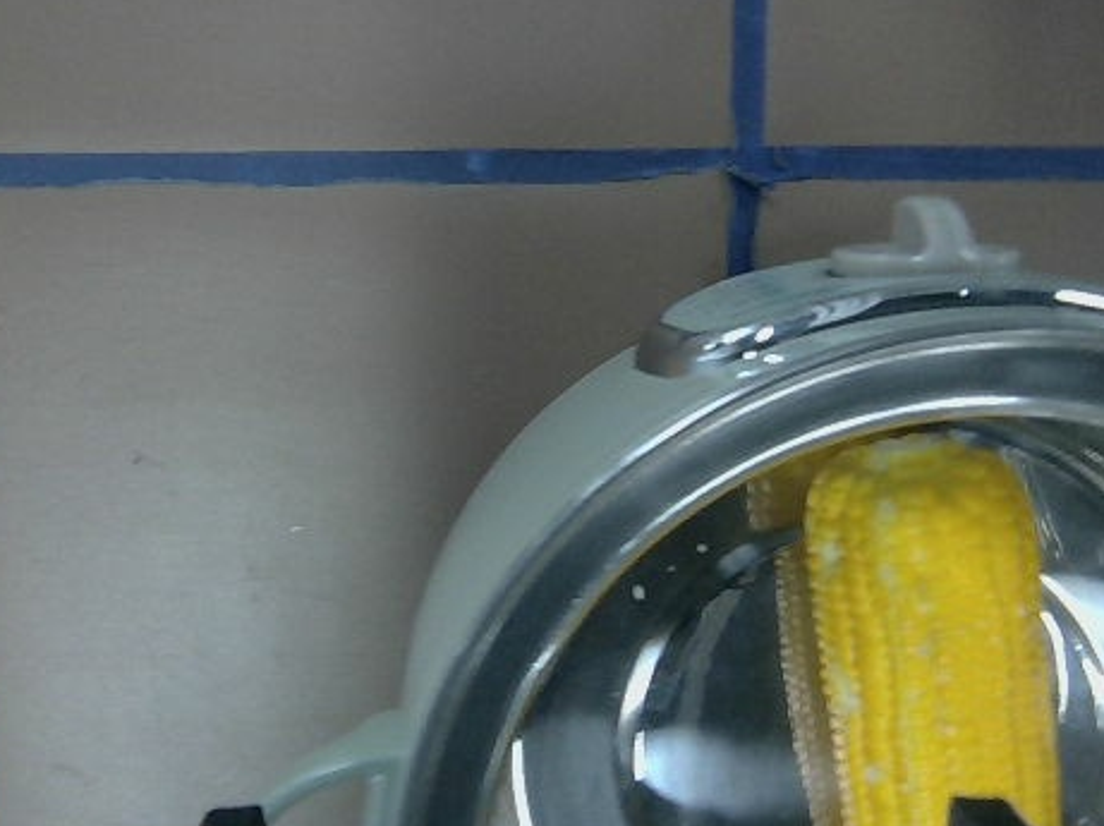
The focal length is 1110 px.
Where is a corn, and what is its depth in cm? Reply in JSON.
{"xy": [918, 671], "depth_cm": 24.3}
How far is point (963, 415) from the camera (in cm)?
20.7
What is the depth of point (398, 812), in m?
0.210
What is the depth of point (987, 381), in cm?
20.2
